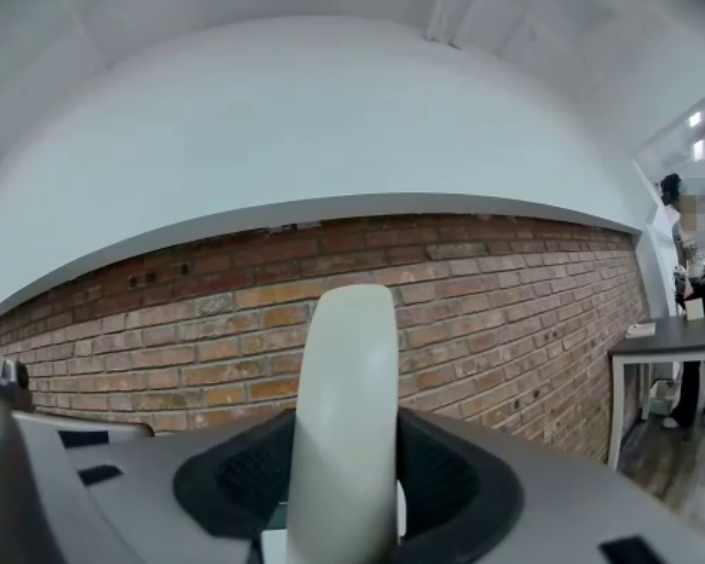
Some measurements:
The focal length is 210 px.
Q1. distance camera the spot at pixel (x=324, y=190)
A) 0.212 metres
B) 0.319 metres
C) 0.482 metres
D) 0.726 metres
A1. C) 0.482 metres

Q2. How far is the spot at pixel (x=304, y=388) from where the picture was taken?
A) 0.093 metres
B) 0.053 metres
A2. A) 0.093 metres

Q3. What's the range from the camera to the spot at pixel (x=497, y=275)?
A) 0.169 metres
B) 0.664 metres
C) 0.335 metres
A3. B) 0.664 metres

Q4. In this photo, does the spot at pixel (x=382, y=173) lie less than 0.8 metres from the point the shot was taken from?
A) No
B) Yes
A4. B) Yes

